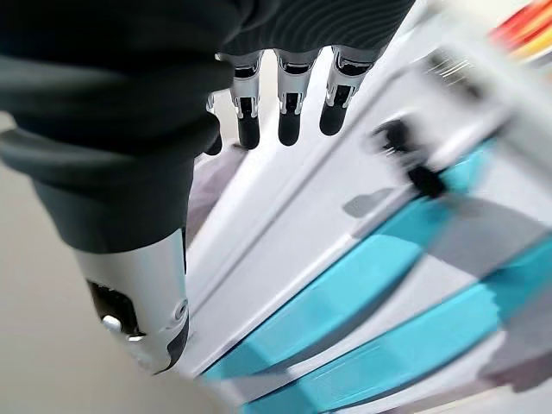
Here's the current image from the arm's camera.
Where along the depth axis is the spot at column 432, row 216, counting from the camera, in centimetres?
20.6 cm
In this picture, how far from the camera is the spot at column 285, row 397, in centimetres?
35.8 cm
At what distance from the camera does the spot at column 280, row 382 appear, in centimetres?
35.1 cm
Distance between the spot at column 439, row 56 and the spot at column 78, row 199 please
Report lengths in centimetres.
21.8 cm
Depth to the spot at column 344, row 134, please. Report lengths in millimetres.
210 mm
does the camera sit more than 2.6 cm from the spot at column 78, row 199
Yes
